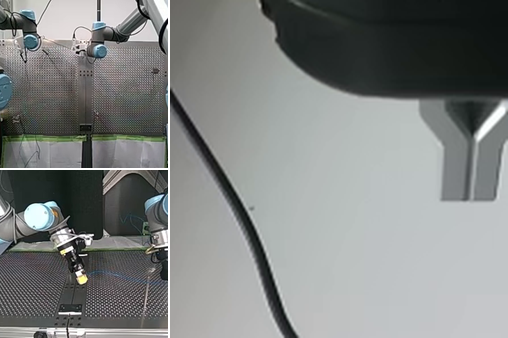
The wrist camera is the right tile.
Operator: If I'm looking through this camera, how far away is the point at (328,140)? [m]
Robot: 1.438 m
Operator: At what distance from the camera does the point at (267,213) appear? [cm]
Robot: 140.5 cm
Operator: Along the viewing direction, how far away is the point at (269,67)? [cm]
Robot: 169.2 cm
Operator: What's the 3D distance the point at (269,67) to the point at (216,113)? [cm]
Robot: 16.5 cm
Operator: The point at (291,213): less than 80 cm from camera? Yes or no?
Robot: No
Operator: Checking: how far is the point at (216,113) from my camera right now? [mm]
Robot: 1686 mm
